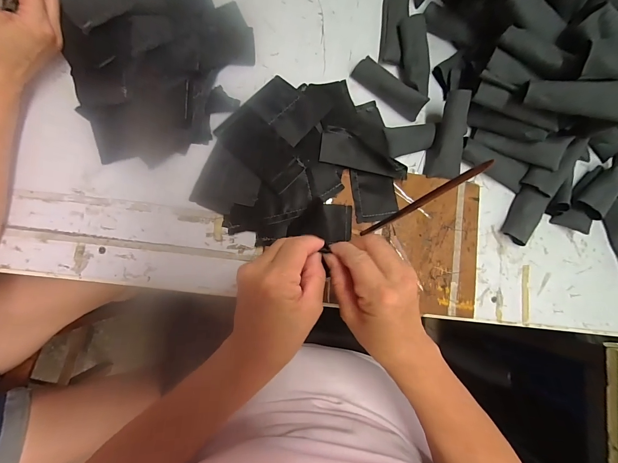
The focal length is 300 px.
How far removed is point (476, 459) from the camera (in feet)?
0.82

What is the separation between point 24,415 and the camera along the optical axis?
1.616ft

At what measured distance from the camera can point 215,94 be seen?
38.1cm

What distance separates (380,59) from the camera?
1.397 feet

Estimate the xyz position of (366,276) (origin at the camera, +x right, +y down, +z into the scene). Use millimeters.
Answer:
(43, 33, 226)

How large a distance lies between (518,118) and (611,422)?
42.0cm

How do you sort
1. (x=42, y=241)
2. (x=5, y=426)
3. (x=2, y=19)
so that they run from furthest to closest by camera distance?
(x=5, y=426), (x=42, y=241), (x=2, y=19)

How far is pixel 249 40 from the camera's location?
40.5 centimetres

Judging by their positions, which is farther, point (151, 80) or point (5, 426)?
point (5, 426)

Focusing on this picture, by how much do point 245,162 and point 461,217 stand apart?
28.7 cm

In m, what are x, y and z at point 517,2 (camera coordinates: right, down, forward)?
(0.237, -0.261, 0.346)

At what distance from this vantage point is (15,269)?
1.129 ft

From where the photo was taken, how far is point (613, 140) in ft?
1.38

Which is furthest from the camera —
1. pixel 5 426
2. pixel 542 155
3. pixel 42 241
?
pixel 5 426

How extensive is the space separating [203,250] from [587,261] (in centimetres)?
51.2

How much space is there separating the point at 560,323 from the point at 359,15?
507 millimetres

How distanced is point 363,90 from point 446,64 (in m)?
0.12

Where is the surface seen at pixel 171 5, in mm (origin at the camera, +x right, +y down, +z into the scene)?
(-172, -283, 380)

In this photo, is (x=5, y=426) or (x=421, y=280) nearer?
(x=421, y=280)

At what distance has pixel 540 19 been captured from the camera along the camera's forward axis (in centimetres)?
34.7

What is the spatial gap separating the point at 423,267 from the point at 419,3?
0.39 meters

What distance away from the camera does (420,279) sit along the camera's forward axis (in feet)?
1.26

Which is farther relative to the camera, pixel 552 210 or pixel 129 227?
pixel 552 210
